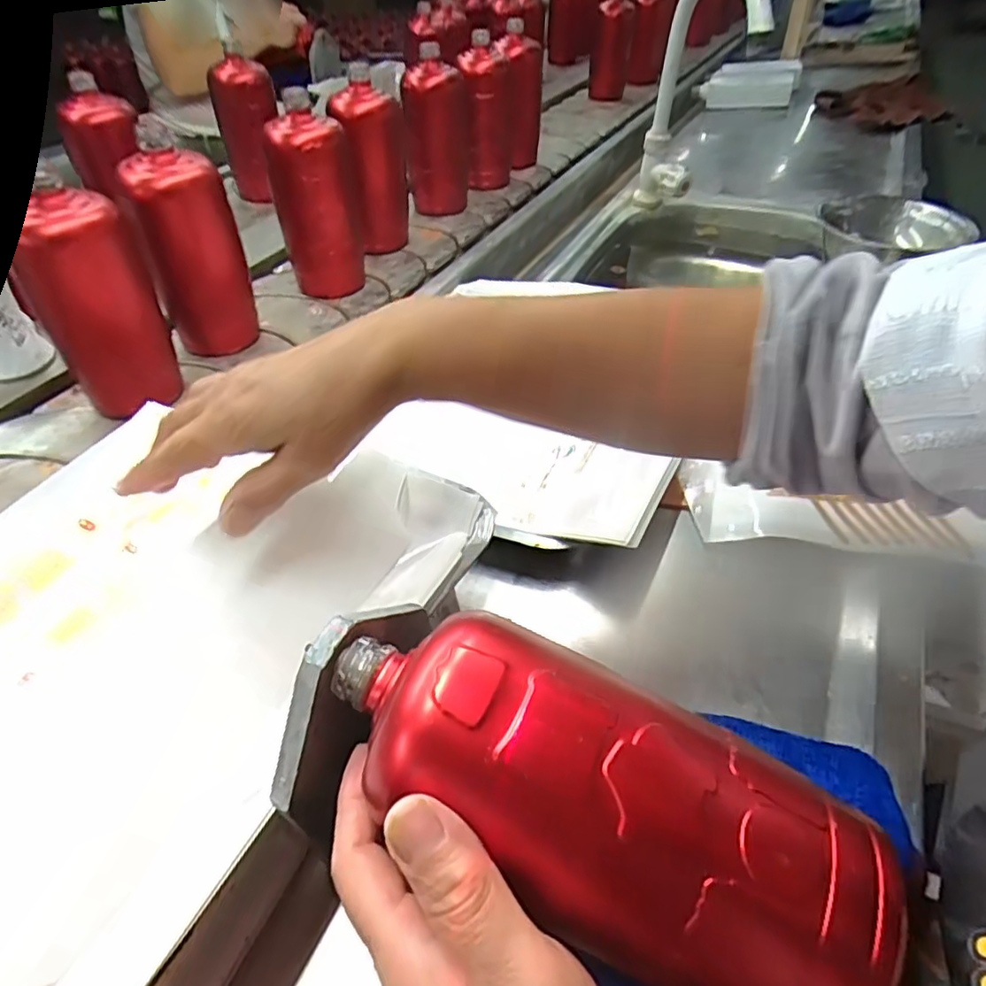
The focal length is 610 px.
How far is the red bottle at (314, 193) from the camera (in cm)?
64.9
